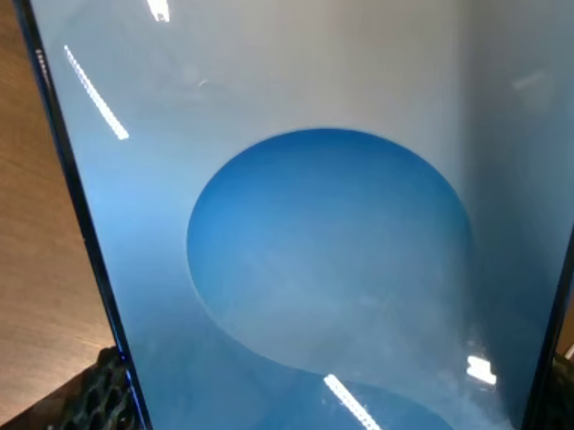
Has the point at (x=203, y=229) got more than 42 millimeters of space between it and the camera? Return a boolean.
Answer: true
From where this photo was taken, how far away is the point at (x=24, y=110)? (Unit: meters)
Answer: around 0.318 meters
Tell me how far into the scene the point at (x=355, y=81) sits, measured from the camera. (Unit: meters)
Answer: around 0.068 meters
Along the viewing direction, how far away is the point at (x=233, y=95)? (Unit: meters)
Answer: around 0.071 meters
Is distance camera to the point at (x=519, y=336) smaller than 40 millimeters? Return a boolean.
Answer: false
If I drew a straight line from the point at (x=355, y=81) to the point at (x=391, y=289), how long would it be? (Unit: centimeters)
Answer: around 3.4 centimeters
